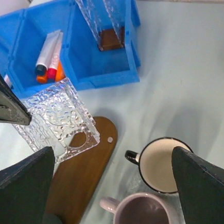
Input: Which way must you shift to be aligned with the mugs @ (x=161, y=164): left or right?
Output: Right
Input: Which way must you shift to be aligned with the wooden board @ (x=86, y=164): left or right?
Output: Left
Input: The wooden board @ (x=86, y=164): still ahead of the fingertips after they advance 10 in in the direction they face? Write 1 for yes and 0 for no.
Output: 0
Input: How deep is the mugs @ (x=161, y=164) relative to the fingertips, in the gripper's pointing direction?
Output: About 3.7 in
